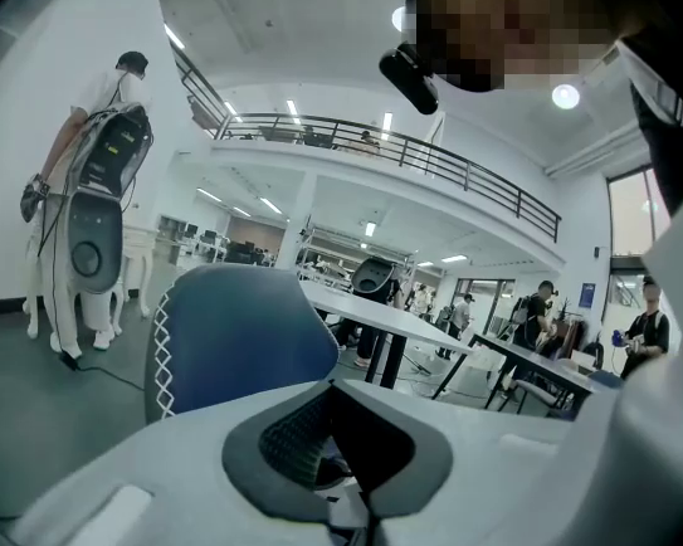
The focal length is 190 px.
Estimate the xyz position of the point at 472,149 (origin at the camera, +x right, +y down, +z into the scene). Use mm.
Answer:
(2759, -2669, 3255)

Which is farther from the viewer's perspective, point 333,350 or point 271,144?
point 271,144

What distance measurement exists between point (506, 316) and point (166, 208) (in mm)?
8576

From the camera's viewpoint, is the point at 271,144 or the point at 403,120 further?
the point at 403,120

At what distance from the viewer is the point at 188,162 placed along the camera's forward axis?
3.53 metres

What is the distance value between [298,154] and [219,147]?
183.2 cm

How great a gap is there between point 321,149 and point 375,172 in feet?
3.29

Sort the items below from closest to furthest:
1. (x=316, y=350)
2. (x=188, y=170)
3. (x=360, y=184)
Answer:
(x=316, y=350) → (x=360, y=184) → (x=188, y=170)

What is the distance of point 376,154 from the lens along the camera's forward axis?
3.05m

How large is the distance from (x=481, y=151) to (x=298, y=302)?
16.452ft

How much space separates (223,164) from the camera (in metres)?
3.35

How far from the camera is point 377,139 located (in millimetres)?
3186

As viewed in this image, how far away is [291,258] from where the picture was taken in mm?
3059

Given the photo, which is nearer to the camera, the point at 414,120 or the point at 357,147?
the point at 357,147

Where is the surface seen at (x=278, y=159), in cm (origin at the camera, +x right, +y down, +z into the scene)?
(-111.4, -208.1, 310.7)

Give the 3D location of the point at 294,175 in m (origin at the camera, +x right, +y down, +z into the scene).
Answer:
(-0.879, -1.893, 3.429)

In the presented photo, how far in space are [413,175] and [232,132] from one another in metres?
4.05

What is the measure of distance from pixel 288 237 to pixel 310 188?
2.961 feet

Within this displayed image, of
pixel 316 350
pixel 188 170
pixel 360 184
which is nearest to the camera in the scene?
pixel 316 350

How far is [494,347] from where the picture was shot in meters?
1.08

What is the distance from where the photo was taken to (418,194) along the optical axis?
2.91 meters

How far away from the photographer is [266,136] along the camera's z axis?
3381 millimetres

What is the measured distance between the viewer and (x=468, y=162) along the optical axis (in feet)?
9.95
